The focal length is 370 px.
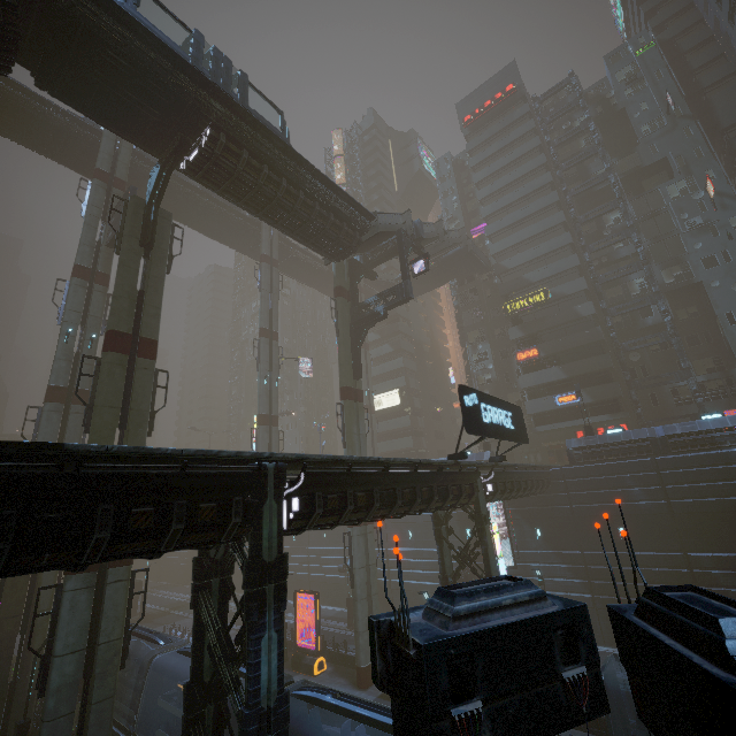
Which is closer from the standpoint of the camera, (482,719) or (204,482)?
(482,719)

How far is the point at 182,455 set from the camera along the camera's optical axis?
8047 mm

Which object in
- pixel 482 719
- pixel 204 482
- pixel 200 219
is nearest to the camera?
pixel 482 719

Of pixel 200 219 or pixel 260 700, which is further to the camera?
pixel 200 219

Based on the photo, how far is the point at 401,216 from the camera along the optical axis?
32531 millimetres

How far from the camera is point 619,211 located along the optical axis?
41.9m

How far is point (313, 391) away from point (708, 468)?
65575 millimetres

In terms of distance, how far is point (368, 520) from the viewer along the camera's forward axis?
13.2 meters

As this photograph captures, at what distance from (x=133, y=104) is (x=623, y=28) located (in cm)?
7506

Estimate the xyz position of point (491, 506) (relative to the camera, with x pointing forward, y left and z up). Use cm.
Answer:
(3184, -1070, -1199)

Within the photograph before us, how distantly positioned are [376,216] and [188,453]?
23723mm

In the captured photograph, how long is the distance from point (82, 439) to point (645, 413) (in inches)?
1880

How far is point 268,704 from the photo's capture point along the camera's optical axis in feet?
28.0

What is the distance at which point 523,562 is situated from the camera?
2955cm

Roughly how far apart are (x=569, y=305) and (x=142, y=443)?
41685 mm

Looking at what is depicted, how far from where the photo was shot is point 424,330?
6569cm

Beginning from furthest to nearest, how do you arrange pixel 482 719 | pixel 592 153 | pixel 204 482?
1. pixel 592 153
2. pixel 204 482
3. pixel 482 719

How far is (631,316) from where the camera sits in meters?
38.9

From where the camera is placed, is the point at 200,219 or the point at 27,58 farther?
the point at 200,219

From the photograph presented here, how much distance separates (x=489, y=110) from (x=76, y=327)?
57.3 m

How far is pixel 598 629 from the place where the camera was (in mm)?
25734

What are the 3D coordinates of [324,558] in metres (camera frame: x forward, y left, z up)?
(42.47, 4.98, -21.96)

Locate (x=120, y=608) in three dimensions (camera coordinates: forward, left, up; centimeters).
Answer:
(1451, 977, -950)
